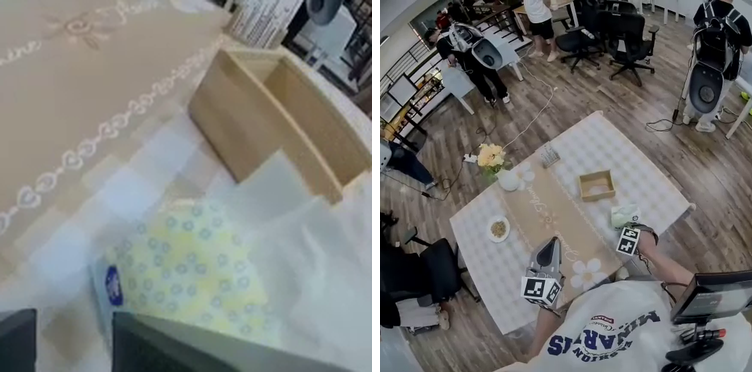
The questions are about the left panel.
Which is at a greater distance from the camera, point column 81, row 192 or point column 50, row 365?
point column 81, row 192
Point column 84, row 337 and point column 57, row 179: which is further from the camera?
point column 57, row 179
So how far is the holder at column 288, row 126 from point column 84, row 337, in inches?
8.6 inches
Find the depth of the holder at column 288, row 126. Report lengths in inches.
8.6 inches
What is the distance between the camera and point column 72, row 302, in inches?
6.1 inches
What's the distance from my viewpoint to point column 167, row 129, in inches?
10.9 inches
